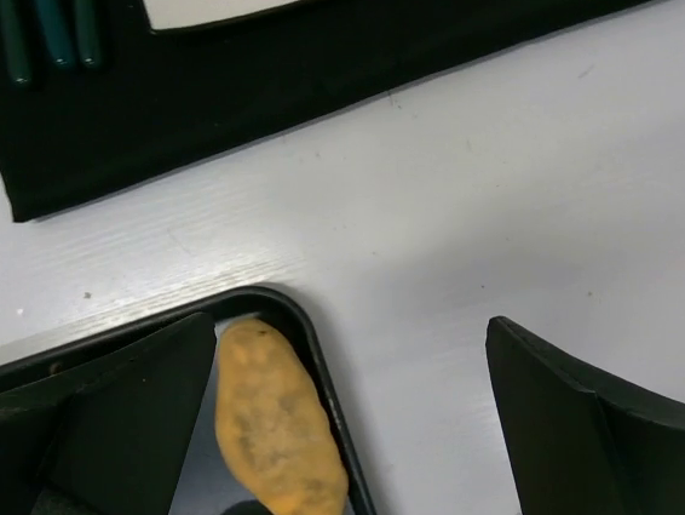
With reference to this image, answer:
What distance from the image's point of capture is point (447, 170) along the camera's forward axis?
0.960 ft

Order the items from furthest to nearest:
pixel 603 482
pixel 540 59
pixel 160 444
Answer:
pixel 540 59 → pixel 160 444 → pixel 603 482

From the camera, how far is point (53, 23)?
0.287m

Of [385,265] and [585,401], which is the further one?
[385,265]

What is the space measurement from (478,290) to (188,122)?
0.660 feet

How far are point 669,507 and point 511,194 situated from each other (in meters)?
0.252

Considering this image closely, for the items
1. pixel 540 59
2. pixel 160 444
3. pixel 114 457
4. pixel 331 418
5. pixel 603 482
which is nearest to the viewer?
pixel 603 482

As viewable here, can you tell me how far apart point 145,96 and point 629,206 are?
11.93 inches

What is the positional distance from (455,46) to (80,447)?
277 millimetres

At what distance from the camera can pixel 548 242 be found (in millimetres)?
290

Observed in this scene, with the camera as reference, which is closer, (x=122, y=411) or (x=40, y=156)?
(x=122, y=411)

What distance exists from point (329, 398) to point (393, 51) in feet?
0.670

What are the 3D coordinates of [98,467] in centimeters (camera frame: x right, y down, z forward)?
(-4.6, 3.9, 9.0)

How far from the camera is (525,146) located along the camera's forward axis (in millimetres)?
291

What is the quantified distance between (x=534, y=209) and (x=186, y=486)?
0.901 ft

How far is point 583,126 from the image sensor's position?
290 millimetres

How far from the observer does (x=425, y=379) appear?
11.46 inches

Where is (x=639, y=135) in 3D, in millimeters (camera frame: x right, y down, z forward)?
(187, -77, 289)

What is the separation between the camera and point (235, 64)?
283 millimetres

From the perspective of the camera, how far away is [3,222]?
0.991 ft

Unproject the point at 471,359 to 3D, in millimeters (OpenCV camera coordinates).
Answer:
(80, 63, 290)

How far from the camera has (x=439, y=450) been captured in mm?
290

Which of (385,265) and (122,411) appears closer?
(122,411)
